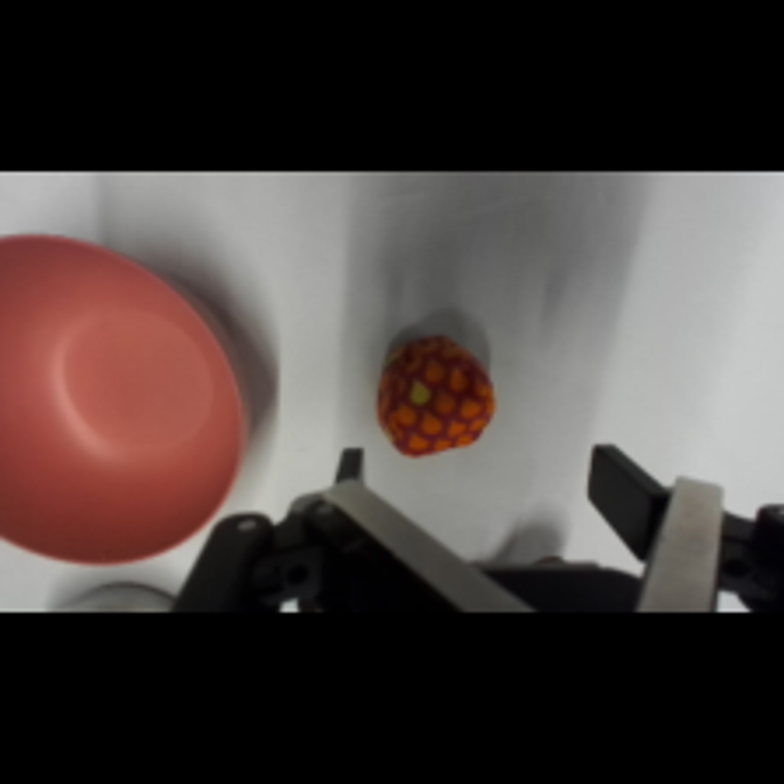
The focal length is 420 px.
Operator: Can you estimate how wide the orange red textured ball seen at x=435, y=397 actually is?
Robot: A grasp on the orange red textured ball seen at x=435, y=397 requires a jaw opening of about 57 millimetres.
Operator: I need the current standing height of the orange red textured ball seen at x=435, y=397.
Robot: The orange red textured ball seen at x=435, y=397 stands 58 millimetres high.
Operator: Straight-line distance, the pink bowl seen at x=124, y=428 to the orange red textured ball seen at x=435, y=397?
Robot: Between the pink bowl seen at x=124, y=428 and the orange red textured ball seen at x=435, y=397, the distance is 203 millimetres.
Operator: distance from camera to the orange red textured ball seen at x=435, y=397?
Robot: The camera sees the orange red textured ball seen at x=435, y=397 at a depth of 208 millimetres.
